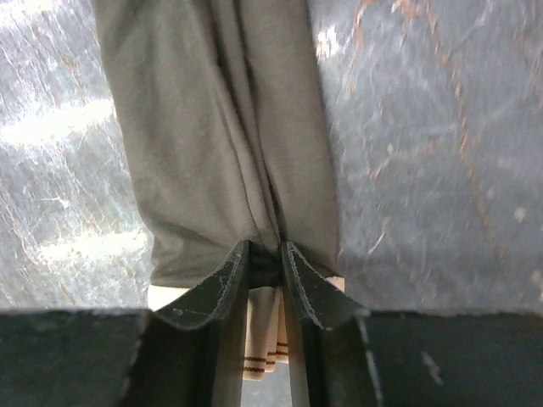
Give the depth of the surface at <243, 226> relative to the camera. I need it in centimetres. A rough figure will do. approximately 15 cm
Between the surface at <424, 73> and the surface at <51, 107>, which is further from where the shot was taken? the surface at <51, 107>
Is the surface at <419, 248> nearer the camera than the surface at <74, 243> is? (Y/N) Y
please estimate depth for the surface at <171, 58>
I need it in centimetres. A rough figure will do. approximately 15 cm
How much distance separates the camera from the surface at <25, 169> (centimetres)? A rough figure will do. approximately 19 cm
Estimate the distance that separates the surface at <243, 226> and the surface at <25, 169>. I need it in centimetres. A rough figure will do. approximately 14 cm
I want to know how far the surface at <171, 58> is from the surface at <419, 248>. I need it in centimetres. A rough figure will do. approximately 14 cm
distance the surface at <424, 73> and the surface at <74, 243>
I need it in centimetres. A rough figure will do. approximately 20 cm
